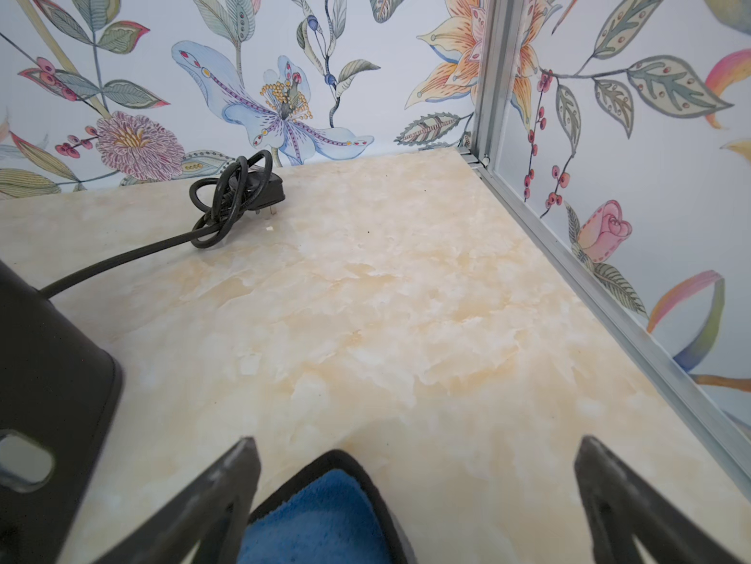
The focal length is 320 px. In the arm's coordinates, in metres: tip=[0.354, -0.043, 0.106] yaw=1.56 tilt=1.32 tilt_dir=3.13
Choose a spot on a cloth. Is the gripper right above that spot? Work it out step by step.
Cloth: pixel (316, 524)
Going straight down, the gripper lands at: (416, 545)
Offset right in the image ≈ -0.042 m
Offset up in the image ≈ -0.001 m
Image right, in the arm's axes = (cos(yaw), sin(yaw)) = (cos(1.56), sin(1.56)) = (0.011, 1.000)
Image up, in the arm's axes = (-sin(yaw), cos(yaw)) = (-1.000, 0.011)
Move = offset right × image right + offset up × image up = -0.042 × (0.011, 1.000) + (-0.001) × (-1.000, 0.011) = (0.001, -0.042) m
Target = tip + move = (0.354, -0.043) + (0.001, -0.042) = (0.355, -0.085) m
Length of the move = √(0.001² + (-0.042)²) = 0.042 m
Lined up (within 0.02 m)? 0.042 ≥ 0.02, so no
